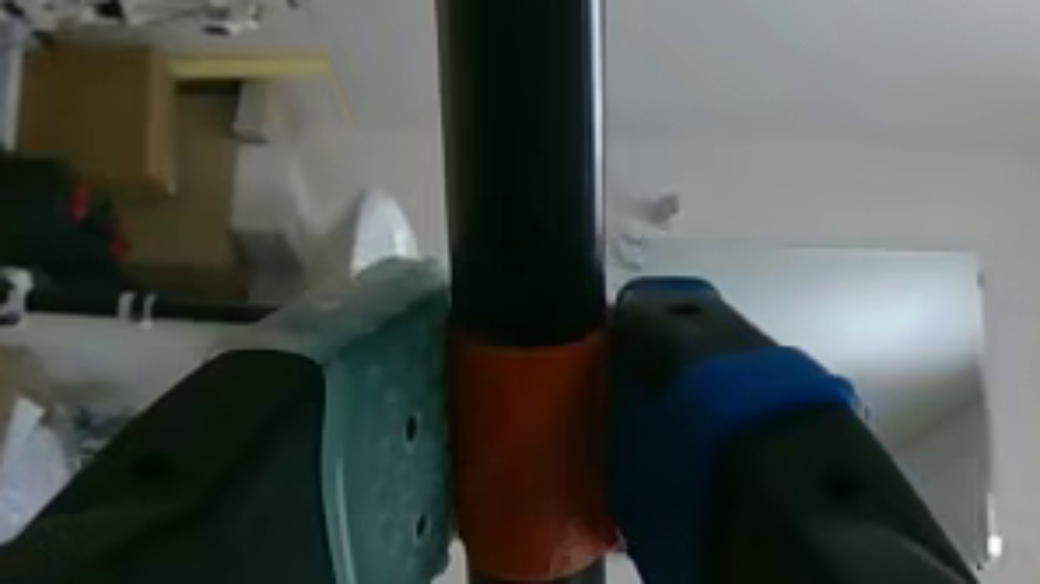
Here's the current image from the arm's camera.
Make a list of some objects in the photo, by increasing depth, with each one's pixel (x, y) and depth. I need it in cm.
- cardboard box: [106, 113], 230.8 cm
- cardboard box: [183, 243], 247.7 cm

